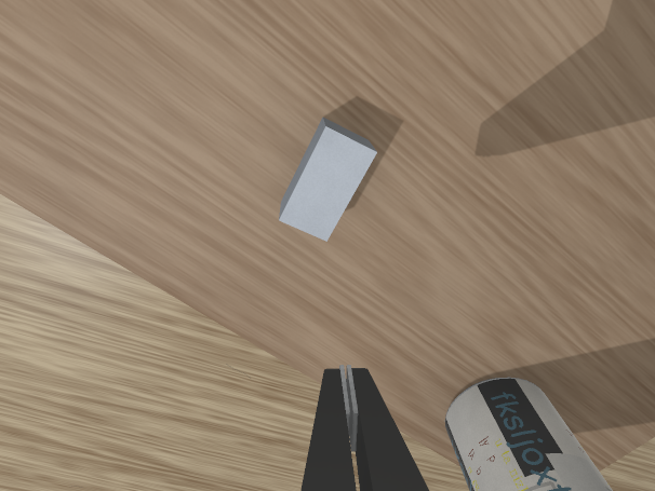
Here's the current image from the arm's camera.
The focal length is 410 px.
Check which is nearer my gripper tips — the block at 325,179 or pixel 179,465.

the block at 325,179

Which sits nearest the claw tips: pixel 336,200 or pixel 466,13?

pixel 336,200

